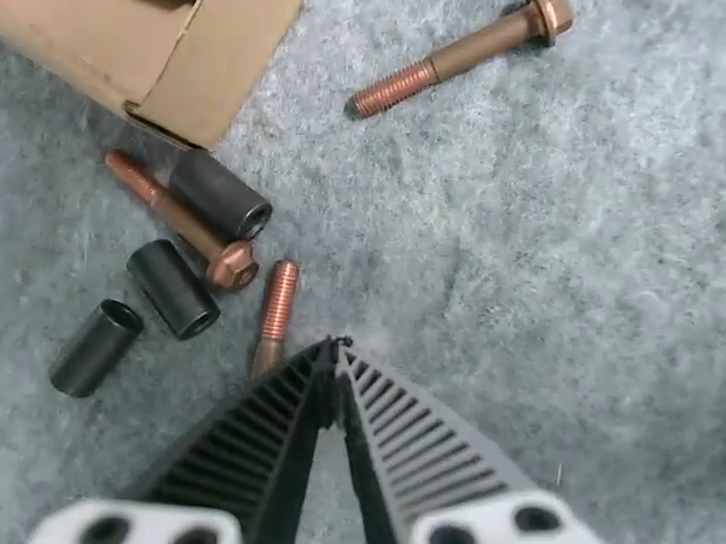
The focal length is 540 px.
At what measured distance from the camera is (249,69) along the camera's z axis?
195 mm

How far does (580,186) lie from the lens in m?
0.177

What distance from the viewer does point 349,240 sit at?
0.193 meters

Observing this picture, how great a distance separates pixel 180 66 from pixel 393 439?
5.07 inches

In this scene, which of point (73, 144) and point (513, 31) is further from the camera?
point (73, 144)

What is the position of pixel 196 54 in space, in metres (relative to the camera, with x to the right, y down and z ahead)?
(-0.051, -0.066, 0.166)

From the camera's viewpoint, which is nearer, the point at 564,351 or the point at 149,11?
the point at 564,351

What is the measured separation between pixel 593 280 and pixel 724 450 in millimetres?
63

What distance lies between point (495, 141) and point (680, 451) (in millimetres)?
113

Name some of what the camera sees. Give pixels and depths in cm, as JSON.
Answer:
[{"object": "copper bolt", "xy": [170, 214], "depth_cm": 20.0}]

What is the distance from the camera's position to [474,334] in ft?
0.599

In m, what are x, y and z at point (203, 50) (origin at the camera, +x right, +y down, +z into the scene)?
(-0.049, -0.068, 0.168)

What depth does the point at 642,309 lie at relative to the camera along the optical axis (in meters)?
0.172

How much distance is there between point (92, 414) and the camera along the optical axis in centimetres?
21.3

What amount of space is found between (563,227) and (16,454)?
22.6 cm

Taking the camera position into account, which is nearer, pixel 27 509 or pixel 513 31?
pixel 513 31

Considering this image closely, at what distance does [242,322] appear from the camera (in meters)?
0.201

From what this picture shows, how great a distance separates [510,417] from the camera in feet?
0.585
